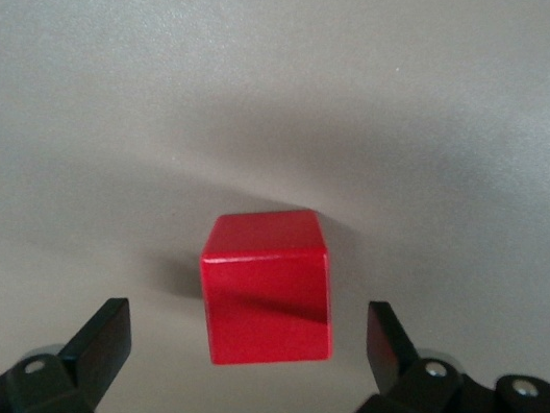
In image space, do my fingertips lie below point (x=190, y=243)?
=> yes
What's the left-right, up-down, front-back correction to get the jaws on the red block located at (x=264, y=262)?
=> 0.006 m to the right, 0.031 m up and 0.013 m back
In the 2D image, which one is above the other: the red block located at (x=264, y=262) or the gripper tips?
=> the red block located at (x=264, y=262)
